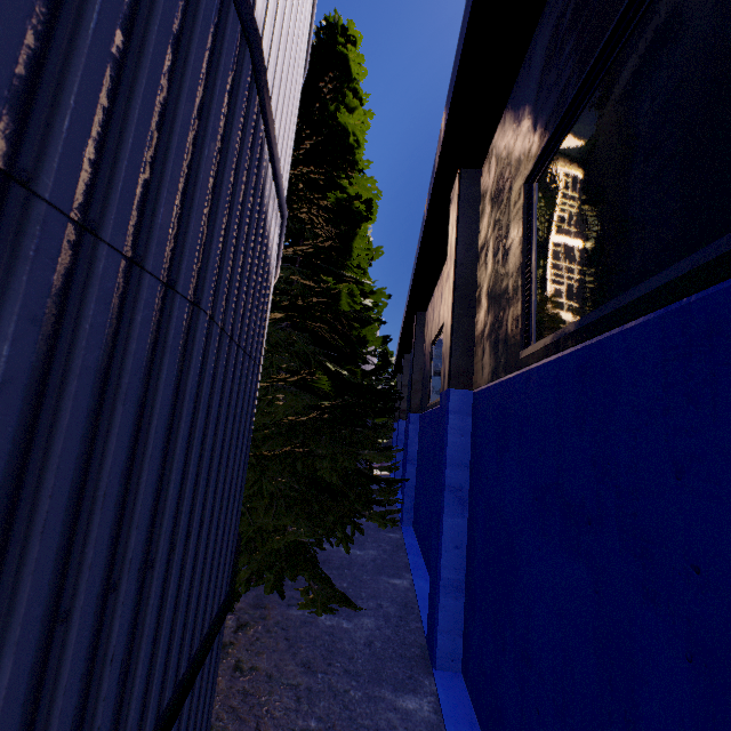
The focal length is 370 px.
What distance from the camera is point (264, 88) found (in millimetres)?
1980

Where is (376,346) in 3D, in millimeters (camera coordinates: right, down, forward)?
(452, -785, 15227)

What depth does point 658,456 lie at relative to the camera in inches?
91.7

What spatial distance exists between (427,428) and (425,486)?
2.06 m

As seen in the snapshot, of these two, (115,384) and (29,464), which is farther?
(115,384)

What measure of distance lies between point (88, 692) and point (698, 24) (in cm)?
464

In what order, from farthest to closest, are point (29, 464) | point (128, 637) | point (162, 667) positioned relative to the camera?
point (162, 667)
point (128, 637)
point (29, 464)

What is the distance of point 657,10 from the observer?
288 centimetres

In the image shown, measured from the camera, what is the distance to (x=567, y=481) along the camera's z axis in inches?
135

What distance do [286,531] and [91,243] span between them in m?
7.34

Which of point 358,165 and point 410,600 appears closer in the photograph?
point 410,600

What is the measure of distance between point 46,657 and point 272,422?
6.70m

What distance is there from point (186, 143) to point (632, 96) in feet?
12.3

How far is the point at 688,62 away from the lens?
8.27 ft

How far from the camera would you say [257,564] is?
295 inches

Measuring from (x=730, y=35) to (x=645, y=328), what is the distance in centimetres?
178

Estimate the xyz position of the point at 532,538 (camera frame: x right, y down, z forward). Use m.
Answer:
(1.85, 1.91, 4.04)

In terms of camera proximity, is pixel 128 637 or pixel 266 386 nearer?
pixel 128 637

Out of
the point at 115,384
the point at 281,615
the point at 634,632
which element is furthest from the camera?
the point at 281,615

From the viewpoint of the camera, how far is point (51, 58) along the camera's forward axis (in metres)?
0.78

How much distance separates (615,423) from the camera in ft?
9.14

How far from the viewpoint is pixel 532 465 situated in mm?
4199

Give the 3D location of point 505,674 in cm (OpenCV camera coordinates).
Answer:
(172, 380, 449)
